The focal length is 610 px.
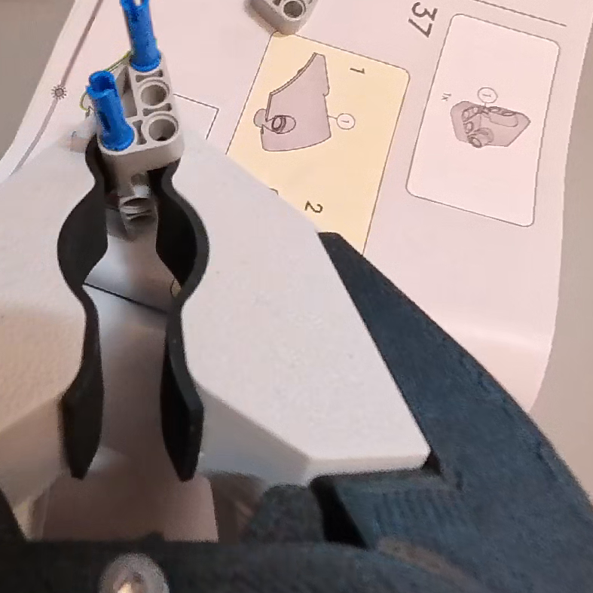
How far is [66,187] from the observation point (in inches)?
3.74

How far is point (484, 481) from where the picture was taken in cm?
7.4

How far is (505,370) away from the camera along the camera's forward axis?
0.157m

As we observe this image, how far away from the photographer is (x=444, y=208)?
0.159m

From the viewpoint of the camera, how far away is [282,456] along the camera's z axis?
71 mm

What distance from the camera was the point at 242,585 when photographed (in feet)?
0.185

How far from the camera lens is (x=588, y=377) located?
0.531 ft
